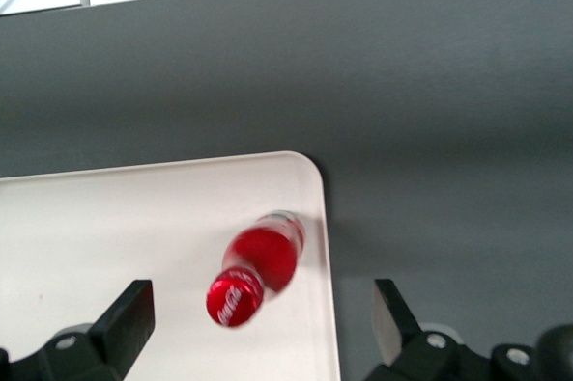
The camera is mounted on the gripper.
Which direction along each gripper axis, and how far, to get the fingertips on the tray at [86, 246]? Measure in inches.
7.7 to the left, 2.7 down, 8.8 forward
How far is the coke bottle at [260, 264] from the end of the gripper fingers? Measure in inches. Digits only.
2.8
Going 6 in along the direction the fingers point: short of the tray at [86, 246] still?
Yes.
